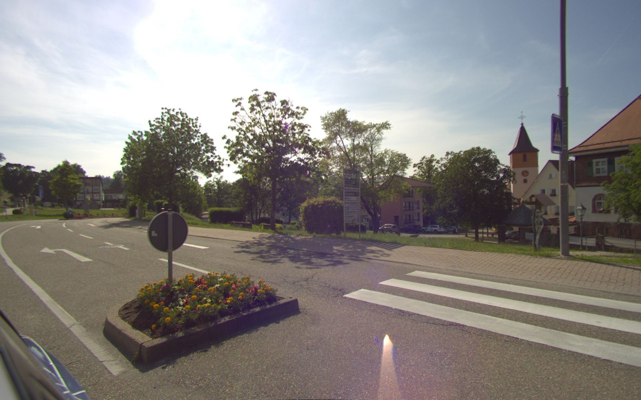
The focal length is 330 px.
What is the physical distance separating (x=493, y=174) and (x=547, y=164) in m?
27.6

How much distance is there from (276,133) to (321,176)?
9.48 feet

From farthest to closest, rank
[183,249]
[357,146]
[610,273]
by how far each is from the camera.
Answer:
[357,146]
[183,249]
[610,273]

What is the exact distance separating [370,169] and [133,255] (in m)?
37.1

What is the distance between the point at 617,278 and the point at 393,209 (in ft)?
224

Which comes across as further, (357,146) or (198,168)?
(357,146)

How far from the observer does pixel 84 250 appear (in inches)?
457

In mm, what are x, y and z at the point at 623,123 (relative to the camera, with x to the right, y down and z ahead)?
(31542, -7508, 34141)

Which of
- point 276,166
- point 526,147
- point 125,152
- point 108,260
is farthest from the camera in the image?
point 526,147

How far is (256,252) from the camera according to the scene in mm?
10696

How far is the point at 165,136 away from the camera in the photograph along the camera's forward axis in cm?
3554

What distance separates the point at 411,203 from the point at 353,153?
36.3 metres

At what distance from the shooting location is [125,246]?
1272 cm

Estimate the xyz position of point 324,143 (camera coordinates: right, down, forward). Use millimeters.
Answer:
(441, -2610, 16184)

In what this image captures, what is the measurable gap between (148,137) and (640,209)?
136ft

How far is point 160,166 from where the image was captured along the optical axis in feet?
105

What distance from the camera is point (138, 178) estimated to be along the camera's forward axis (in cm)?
3237

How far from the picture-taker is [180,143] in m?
32.9

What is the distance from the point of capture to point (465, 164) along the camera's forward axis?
126 feet

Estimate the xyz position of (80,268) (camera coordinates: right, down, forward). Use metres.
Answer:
(-5.73, 1.65, 8.12)

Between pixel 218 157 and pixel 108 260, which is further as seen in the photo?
pixel 218 157

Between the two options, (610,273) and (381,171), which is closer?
(610,273)

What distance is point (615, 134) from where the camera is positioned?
34.0 meters
